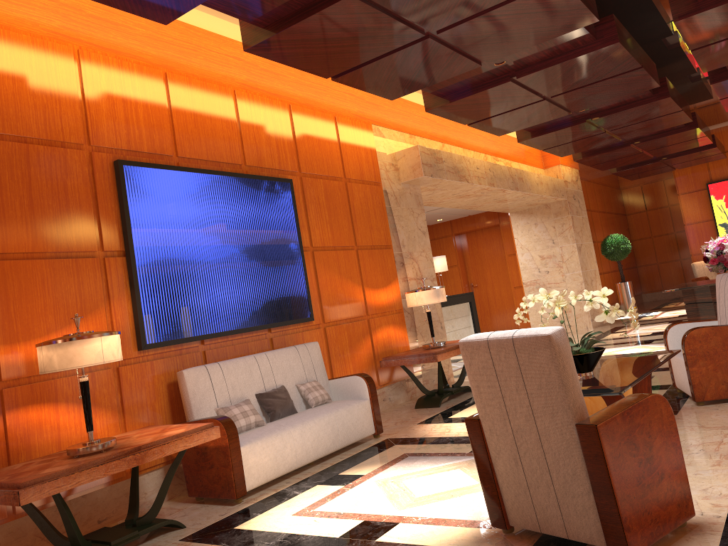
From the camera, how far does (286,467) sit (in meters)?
4.65

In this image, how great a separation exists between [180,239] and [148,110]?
3.61ft

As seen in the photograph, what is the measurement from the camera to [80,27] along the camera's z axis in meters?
4.83

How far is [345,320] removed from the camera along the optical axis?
6814 mm

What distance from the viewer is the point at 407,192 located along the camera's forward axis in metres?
8.49

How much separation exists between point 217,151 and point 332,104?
2113 mm

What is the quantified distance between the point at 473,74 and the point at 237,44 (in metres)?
2.42

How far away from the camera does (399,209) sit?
8260 millimetres

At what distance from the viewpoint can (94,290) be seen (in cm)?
448

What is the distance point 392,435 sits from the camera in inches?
224

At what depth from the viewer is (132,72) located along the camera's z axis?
5.12 m

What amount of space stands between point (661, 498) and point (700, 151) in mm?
12635

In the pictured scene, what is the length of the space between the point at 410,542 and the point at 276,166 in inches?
162

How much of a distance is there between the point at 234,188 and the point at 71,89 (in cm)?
160

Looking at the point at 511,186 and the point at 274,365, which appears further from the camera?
the point at 511,186

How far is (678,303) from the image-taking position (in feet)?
52.1

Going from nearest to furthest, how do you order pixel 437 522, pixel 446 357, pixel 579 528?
1. pixel 579 528
2. pixel 437 522
3. pixel 446 357

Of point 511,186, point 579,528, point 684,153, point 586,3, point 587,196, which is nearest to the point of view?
point 579,528

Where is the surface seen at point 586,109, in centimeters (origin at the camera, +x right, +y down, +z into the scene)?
(294, -183, 833)

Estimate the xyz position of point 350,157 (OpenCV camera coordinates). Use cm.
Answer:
(-16, -107, 747)

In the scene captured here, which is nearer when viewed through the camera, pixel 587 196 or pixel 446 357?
pixel 446 357

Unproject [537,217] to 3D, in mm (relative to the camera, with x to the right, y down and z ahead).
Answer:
(3747, -647, 13636)

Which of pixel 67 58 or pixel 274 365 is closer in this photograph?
pixel 67 58
